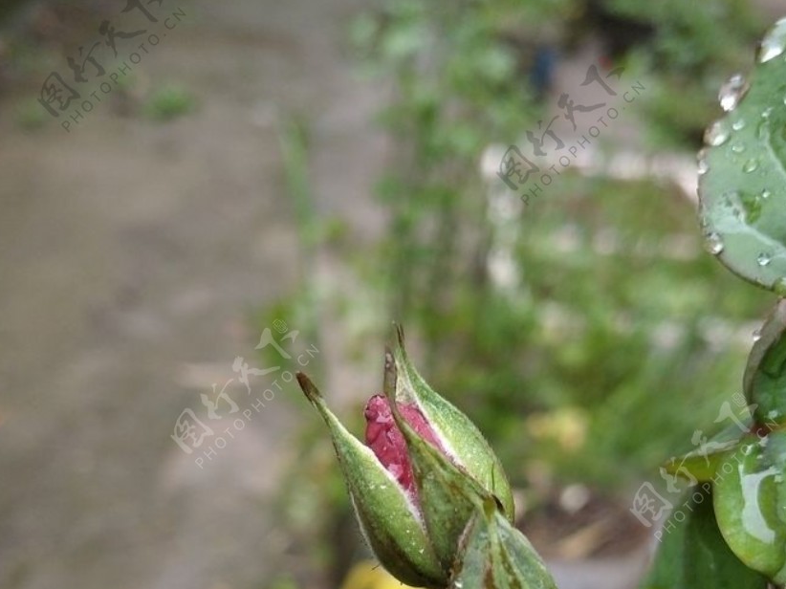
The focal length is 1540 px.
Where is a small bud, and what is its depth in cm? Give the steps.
Pixel: (435, 476)
Opposite edges: (386, 355), (450, 571)
Size in pixels = sqrt((450 - 386)^2 + (571 - 355)^2) = 225 px
Physical size: about 2.5 cm
Distance from the camera = focal length * physical size / size in pixels = 1540 * 2.5 / 225 = 17.1 cm
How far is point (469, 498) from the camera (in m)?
0.173
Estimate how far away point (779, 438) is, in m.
0.186
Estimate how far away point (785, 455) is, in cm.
18.5
